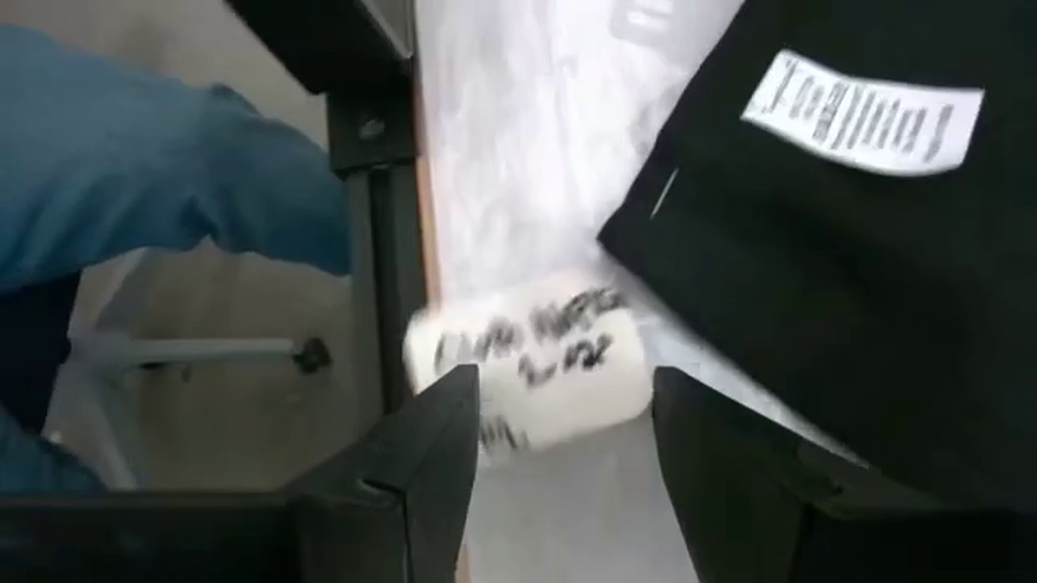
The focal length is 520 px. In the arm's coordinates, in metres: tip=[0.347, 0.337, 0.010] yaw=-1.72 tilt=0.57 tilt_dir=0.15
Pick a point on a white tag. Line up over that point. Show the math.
White tag: pixel (891, 128)
Where the gripper would land: (574, 382)
Error right in the image ≈ 0.078 m
Error up in the image ≈ 0.062 m
Image right, in the arm's axes = (cos(yaw), sin(yaw)) = (cos(-1.72), sin(-1.72)) = (-0.149, -0.989)
Image up, in the arm's axes = (-sin(yaw), cos(yaw)) = (0.989, -0.149)
Move = error right · image right + error up · image up = 0.078 · (-0.149, -0.989) + 0.062 · (0.989, -0.149) = (0.050, -0.086) m
Target = tip + move = (0.347, 0.337) + (0.050, -0.086) = (0.397, 0.251) m
Distance to move = √(0.050² + (-0.086)²) = 0.099 m
Lined up to begin with (within 0.02 m)? 0.099 ≥ 0.02, so no
